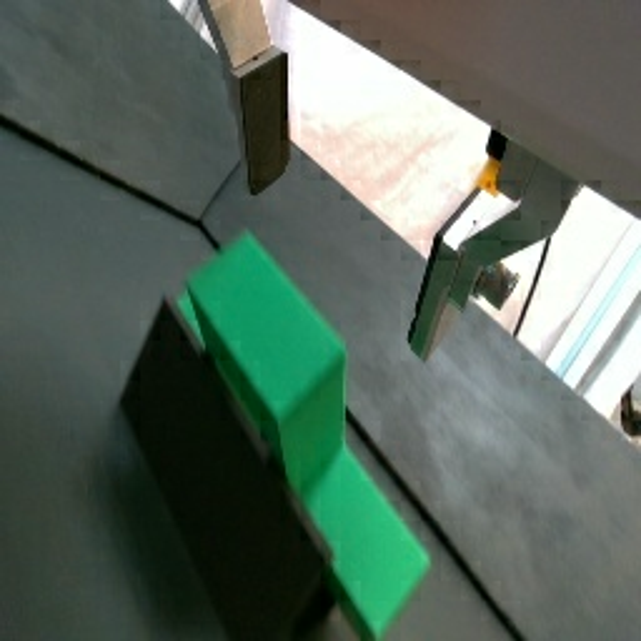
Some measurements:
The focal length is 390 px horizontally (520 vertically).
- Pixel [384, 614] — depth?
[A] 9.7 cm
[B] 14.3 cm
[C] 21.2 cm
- [B]
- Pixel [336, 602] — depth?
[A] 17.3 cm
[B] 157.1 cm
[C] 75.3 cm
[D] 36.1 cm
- [A]
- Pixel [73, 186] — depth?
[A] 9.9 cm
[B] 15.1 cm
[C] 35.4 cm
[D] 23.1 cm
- [C]
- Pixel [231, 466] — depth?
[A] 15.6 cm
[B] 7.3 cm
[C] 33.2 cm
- [A]
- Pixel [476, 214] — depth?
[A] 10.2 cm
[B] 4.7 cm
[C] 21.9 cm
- [A]
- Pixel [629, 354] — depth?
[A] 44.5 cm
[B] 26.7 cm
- [A]
